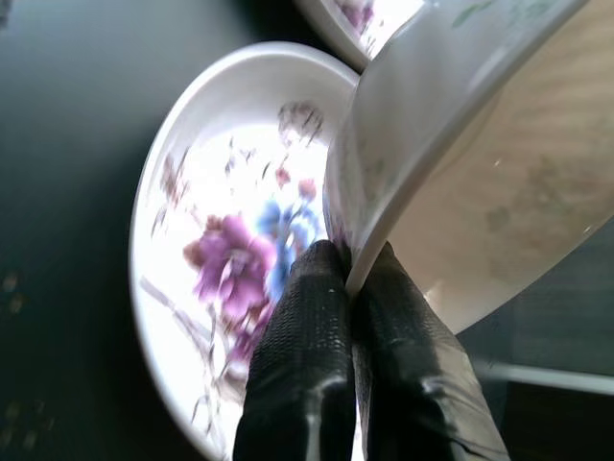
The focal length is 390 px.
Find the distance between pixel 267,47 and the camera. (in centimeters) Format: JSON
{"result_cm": 18}
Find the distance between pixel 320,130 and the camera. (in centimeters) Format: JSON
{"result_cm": 22}
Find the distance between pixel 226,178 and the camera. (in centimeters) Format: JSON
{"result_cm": 18}
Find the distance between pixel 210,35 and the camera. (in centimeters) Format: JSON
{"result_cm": 18}
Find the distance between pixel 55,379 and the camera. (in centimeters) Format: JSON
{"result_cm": 13}
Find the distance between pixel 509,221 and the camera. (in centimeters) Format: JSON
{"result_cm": 16}
